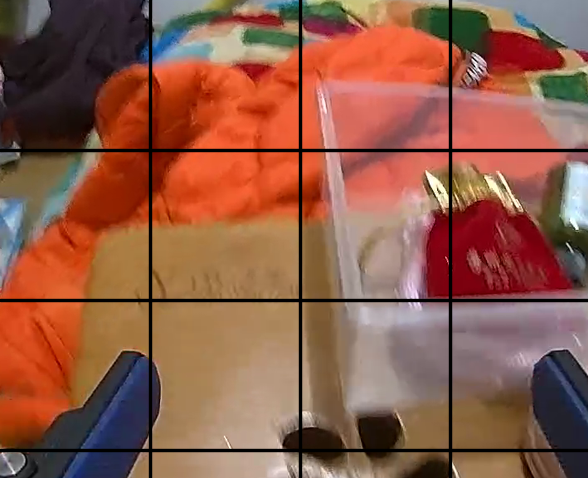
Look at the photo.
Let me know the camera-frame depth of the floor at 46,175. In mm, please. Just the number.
819
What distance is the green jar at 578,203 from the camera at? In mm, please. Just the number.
244
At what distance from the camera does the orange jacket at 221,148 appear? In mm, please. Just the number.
381
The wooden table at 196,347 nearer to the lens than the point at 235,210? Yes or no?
yes
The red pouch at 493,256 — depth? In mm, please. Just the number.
208
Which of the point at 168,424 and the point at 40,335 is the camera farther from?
point at 40,335
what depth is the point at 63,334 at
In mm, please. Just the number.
378
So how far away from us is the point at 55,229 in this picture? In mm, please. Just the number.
482
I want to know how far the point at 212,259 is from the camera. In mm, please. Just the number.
269
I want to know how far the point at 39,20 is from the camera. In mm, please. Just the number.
1579
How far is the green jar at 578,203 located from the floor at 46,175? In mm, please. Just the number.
830
